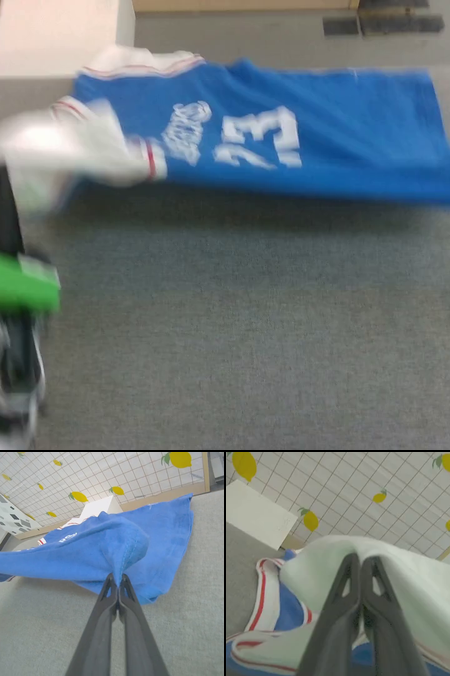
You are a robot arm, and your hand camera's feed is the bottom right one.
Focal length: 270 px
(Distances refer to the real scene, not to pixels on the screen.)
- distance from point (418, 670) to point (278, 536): 731mm.
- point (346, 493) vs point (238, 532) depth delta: 441mm.
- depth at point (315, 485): 809mm.
